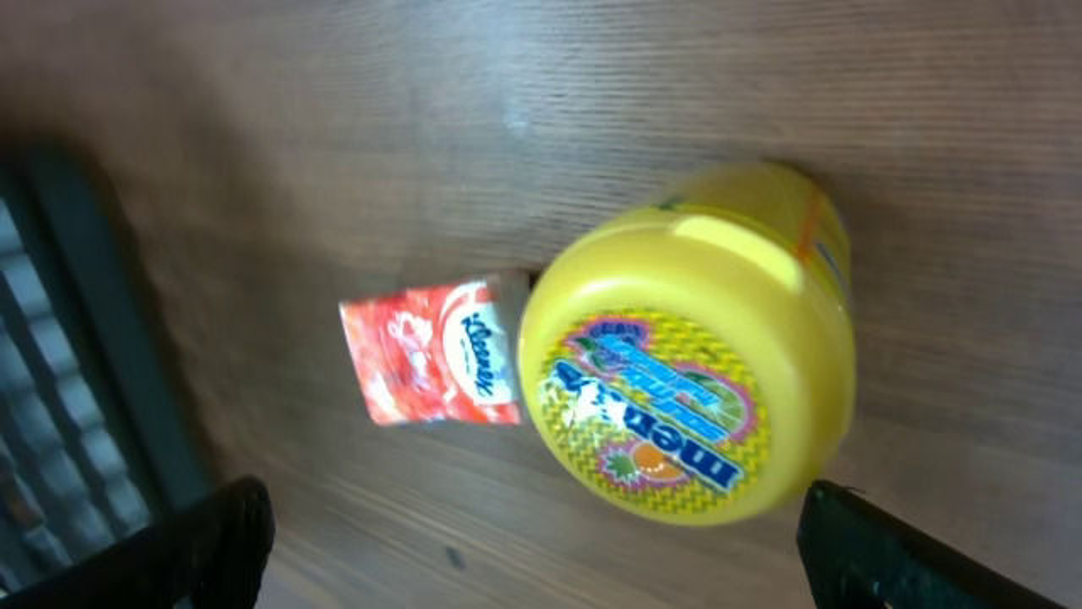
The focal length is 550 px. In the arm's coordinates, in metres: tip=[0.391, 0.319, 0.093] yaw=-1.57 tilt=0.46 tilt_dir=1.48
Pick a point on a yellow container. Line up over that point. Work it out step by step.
Yellow container: at (685, 344)
Spot straight below the gripper: (556, 474)
Offset right in the image ~ 0.021 m
Offset up in the image ~ 0.032 m
Image right, in the arm's axes = (cos(yaw), sin(yaw)) = (cos(-1.57), sin(-1.57)) = (0.001, -1.000)
Image up, in the arm's axes = (-sin(yaw), cos(yaw)) = (1.000, 0.001)
Move = offset right * image right + offset up * image up = 0.021 * (0.001, -1.000) + 0.032 * (1.000, 0.001) = (0.032, -0.021) m
New position = tip + move = (0.391, 0.319) + (0.032, -0.021) = (0.423, 0.298) m
Length of the move = sqrt(0.032**2 + (-0.021)**2) = 0.038 m
Lined up before moving (within 0.02 m)? 0.038 >= 0.02, so no
